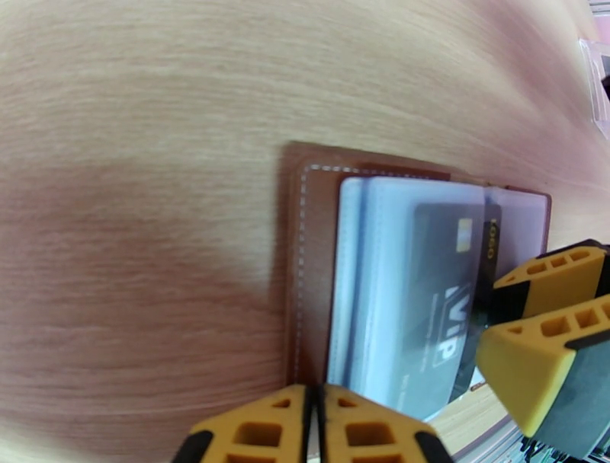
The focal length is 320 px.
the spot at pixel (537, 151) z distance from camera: 14.0 cm.
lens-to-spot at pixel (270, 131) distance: 7.7 cm.
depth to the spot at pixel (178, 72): 6.5 cm.
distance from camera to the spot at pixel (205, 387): 8.0 cm.
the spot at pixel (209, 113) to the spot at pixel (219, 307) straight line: 4.8 cm.
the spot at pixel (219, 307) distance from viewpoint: 7.9 cm.
